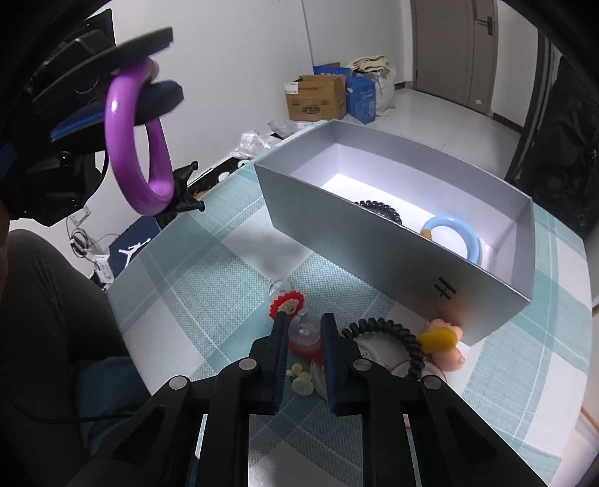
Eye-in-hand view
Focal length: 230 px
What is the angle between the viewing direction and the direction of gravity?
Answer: 41 degrees
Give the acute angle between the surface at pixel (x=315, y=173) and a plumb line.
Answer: 2 degrees
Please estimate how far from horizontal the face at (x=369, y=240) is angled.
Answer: 90 degrees
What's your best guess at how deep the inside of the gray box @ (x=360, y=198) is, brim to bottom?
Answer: 5.6 cm
